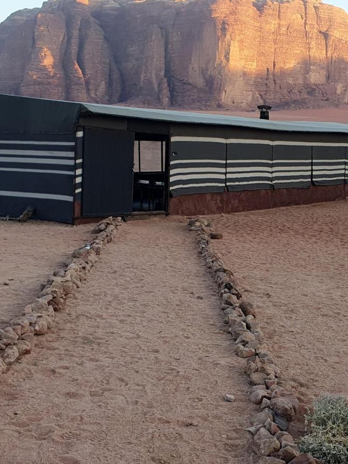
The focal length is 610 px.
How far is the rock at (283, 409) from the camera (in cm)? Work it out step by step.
Edge pixels: (269, 401), (295, 414)
Real span ≈ 19.4 cm
Span in pixels = √((295 - 269)² + (414 - 401)²) = 29 px
Depth = focal length × real span / span in pixels = 610 × 19.4 / 29 = 408.1 cm
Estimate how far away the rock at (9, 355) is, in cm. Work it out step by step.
Edge pixels: (2, 359), (18, 350)
Real span ≈ 14.9 cm
Span in pixels = √((18 - 2)² + (359 - 350)²) = 18 px
Depth = focal length × real span / span in pixels = 610 × 14.9 / 18 = 504.9 cm
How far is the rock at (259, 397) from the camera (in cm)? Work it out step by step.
Edge pixels: (249, 397), (270, 397)
Real span ≈ 14.8 cm
Span in pixels = 270 - 249 = 21 px
Depth = focal length × real span / span in pixels = 610 × 14.8 / 21 = 429.9 cm
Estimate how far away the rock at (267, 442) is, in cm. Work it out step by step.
Edge pixels: (264, 427), (264, 456)
Real span ≈ 17.1 cm
Span in pixels = 456 - 427 = 29 px
Depth = focal length × real span / span in pixels = 610 × 17.1 / 29 = 359.7 cm
